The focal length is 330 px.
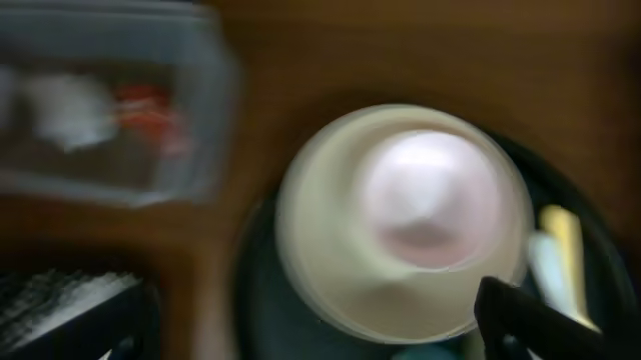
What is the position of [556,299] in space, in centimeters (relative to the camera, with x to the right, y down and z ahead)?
(20.8, 10.6, 28.6)

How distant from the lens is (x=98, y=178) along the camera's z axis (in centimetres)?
38.8

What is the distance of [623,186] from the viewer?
30.2 centimetres

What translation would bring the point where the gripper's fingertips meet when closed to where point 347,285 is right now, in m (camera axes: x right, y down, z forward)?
(0.025, 0.069, 0.224)

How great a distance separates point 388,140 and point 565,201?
174mm

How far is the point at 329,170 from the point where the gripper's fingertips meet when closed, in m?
0.225

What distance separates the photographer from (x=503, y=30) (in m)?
0.350

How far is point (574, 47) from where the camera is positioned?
0.334 m

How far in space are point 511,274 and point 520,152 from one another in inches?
4.69

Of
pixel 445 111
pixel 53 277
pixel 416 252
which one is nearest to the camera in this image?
pixel 416 252

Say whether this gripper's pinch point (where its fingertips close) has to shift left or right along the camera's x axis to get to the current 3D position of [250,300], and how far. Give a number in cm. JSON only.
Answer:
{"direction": "left", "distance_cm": 7.4}

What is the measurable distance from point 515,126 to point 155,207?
1.312 feet

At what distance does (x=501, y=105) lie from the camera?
1.096ft

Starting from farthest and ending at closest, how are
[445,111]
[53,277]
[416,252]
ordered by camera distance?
[53,277] > [445,111] > [416,252]

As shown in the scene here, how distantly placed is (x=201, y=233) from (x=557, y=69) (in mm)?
415

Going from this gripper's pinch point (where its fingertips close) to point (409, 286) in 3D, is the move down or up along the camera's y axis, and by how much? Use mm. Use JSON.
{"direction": "down", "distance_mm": 68}

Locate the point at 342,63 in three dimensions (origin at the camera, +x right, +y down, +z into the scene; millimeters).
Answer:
(22, -134, 371)

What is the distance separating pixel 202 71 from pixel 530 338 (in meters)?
0.409

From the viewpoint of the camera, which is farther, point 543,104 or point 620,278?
point 543,104

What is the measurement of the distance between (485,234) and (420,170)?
83 millimetres

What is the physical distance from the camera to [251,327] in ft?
1.087

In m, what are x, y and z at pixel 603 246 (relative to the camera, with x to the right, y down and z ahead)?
(0.252, 0.059, 0.288)

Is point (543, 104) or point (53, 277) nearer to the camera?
point (543, 104)

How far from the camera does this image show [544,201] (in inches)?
12.11

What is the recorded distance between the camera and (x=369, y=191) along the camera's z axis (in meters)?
0.333

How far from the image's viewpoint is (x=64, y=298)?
1.197 ft
